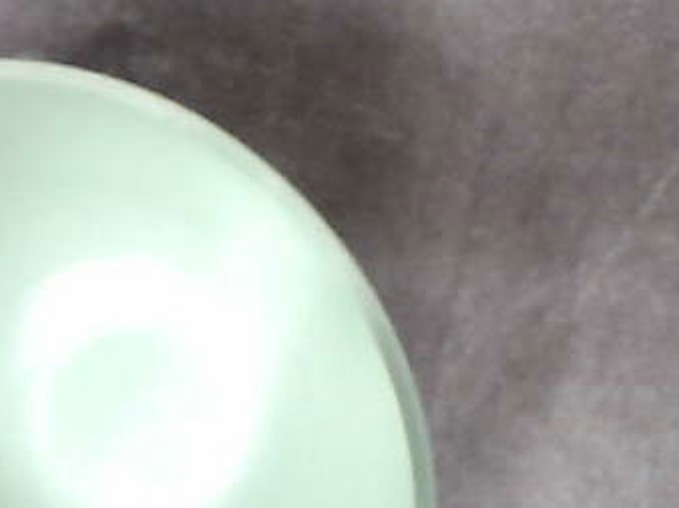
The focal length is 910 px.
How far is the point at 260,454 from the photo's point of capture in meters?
0.187

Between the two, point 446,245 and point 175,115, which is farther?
point 446,245

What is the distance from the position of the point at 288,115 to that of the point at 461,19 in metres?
0.039

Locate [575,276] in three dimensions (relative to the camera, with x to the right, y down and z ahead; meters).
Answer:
(0.046, 0.004, 0.175)

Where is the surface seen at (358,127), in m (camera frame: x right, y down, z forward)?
(0.004, -0.025, 0.185)

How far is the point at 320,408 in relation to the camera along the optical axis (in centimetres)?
17.6

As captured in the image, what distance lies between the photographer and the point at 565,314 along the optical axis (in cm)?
17.6

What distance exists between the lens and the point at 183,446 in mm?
193

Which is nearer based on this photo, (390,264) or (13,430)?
(390,264)

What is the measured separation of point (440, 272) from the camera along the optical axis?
0.181 metres

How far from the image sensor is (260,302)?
0.603ft

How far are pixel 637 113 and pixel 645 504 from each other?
0.077 meters

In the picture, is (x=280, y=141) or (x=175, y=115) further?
(x=280, y=141)

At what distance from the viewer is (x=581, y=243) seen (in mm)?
175

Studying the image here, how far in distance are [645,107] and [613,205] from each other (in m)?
0.019

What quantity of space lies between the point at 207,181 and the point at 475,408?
68mm

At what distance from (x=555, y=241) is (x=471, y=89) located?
0.112 ft

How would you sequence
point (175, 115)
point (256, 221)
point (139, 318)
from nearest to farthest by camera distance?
1. point (175, 115)
2. point (256, 221)
3. point (139, 318)

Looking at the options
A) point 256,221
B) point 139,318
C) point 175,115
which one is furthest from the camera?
point 139,318

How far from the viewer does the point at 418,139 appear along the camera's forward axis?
182 mm

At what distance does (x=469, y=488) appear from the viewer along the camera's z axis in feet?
0.590

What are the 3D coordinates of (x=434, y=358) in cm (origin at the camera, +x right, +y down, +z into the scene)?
(1.9, 2.1, 18.1)

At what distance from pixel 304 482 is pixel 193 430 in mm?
28
